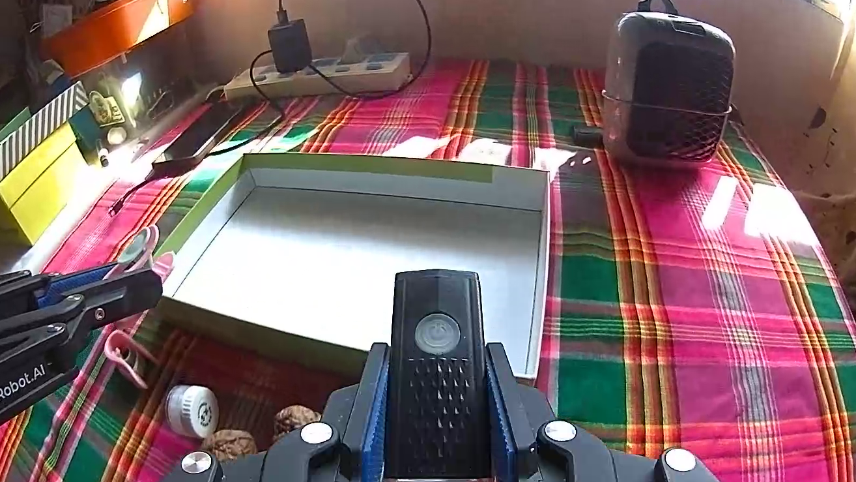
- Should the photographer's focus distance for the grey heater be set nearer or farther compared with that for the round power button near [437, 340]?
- Farther.
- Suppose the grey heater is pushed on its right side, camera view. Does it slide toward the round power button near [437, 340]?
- Yes.
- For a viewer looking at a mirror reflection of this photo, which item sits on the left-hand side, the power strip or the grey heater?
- The grey heater.
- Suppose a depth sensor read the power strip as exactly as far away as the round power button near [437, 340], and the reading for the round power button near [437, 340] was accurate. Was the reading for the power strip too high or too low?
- Too low.
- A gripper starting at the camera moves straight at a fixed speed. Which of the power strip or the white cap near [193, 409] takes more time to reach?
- The power strip.
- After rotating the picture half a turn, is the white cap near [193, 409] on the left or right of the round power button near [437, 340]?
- Right.
